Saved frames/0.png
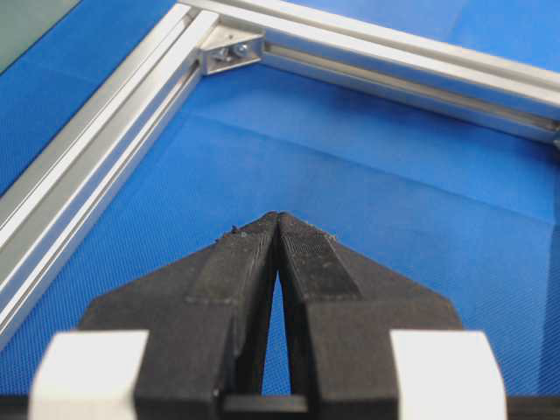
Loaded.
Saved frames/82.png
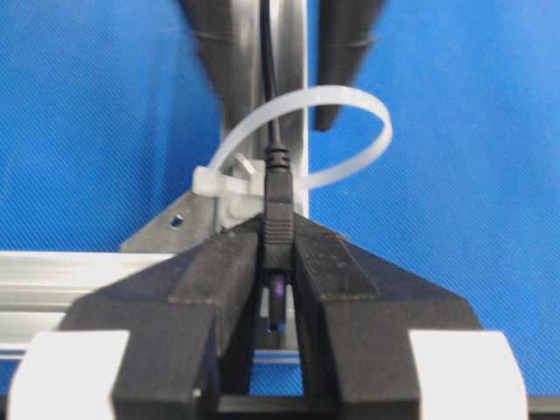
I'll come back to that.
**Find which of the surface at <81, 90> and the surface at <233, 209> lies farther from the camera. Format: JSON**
{"value": "surface at <81, 90>"}

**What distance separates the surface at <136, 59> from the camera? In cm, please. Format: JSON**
{"value_cm": 22.8}

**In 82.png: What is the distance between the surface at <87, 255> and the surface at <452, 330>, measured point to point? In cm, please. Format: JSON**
{"value_cm": 12.4}

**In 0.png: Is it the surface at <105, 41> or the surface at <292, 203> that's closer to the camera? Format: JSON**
{"value": "surface at <292, 203>"}

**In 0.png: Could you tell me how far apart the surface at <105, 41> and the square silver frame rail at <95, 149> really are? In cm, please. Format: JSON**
{"value_cm": 11.5}

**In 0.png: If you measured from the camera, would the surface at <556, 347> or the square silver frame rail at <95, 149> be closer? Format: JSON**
{"value": "surface at <556, 347>"}

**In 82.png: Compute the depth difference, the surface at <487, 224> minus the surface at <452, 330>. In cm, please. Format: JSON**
{"value_cm": 13.8}

